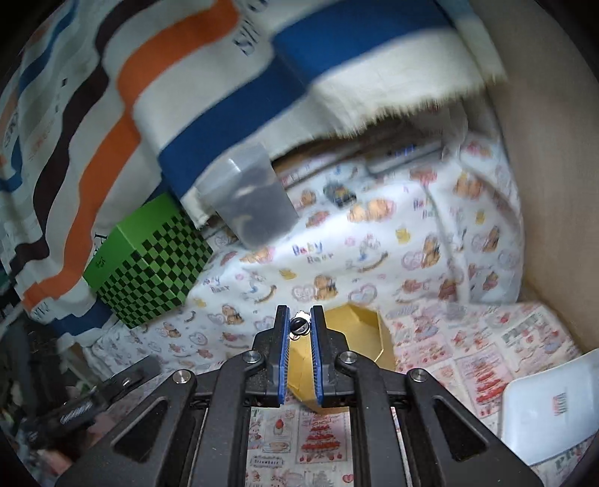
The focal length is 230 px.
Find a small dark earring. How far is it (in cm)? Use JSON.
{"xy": [299, 325], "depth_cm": 11.8}
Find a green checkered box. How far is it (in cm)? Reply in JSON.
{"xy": [149, 273], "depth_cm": 23.8}
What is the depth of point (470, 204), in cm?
19.3
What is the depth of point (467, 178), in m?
0.177
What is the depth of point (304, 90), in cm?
19.0
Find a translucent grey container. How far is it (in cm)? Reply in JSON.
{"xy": [254, 202], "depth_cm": 23.5}
